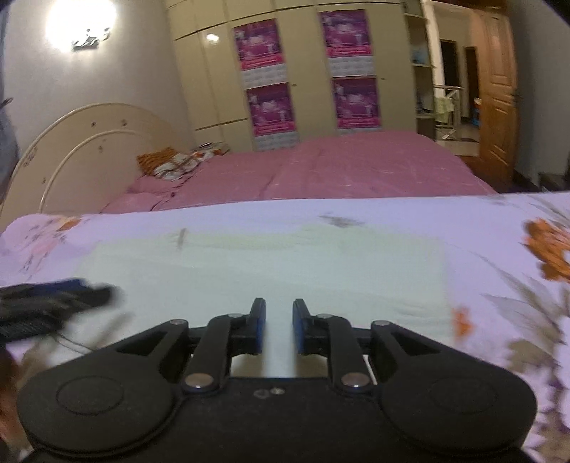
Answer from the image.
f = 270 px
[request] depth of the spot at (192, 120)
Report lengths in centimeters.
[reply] Approximately 230.4 centimeters.
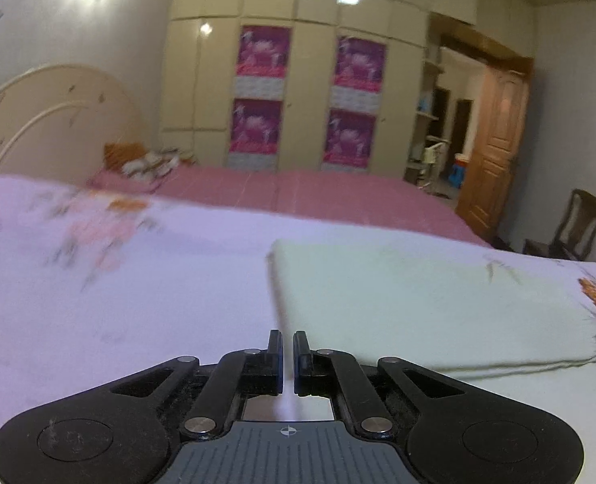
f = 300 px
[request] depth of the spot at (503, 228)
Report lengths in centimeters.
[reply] Approximately 278.3 centimeters.
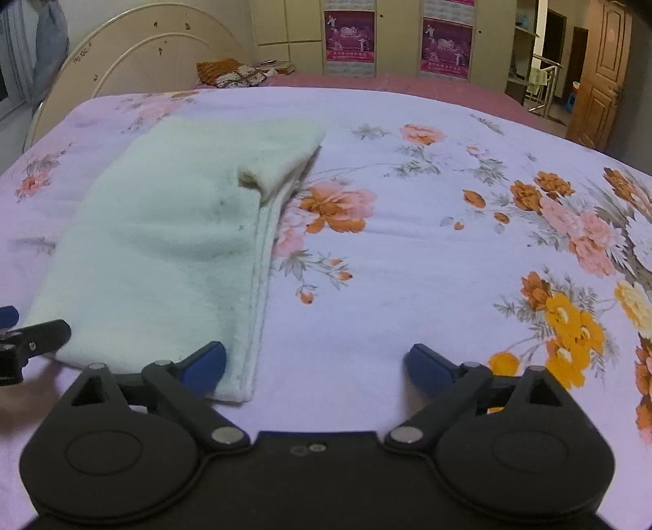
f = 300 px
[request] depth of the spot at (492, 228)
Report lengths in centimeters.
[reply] Approximately 18.9 centimeters.
